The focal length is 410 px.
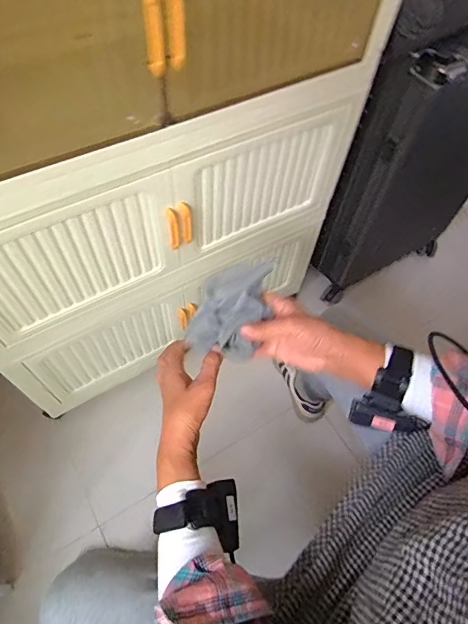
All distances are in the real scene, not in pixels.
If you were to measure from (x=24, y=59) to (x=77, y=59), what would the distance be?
87 millimetres

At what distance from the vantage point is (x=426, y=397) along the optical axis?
45.2cm

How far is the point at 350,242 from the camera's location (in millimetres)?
1056

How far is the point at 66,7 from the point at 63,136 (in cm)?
21.5

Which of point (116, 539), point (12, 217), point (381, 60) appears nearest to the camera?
point (12, 217)

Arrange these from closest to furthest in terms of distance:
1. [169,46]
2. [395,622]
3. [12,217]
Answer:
[395,622] → [169,46] → [12,217]

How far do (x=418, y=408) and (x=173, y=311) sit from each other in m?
0.594

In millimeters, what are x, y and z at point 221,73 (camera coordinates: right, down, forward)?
(-17, -310, 537)

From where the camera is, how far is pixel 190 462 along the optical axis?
420 mm

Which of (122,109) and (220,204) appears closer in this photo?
(220,204)

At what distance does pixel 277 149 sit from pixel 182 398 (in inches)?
18.69

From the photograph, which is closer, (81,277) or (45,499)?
(81,277)

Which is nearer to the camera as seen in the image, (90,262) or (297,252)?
(90,262)

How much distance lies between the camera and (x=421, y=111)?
0.737 meters

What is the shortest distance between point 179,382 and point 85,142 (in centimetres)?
60.4

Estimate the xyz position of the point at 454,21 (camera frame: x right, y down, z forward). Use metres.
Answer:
(0.358, -0.471, 0.670)

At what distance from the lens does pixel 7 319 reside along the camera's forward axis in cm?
65.3

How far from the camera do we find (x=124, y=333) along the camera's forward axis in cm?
88.9

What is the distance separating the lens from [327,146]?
0.771 meters

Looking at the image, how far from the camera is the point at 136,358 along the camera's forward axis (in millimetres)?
984

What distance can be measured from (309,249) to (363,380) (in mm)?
611

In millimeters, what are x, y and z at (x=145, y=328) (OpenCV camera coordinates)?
(-200, 38, 933)

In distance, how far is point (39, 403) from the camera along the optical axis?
0.918 m
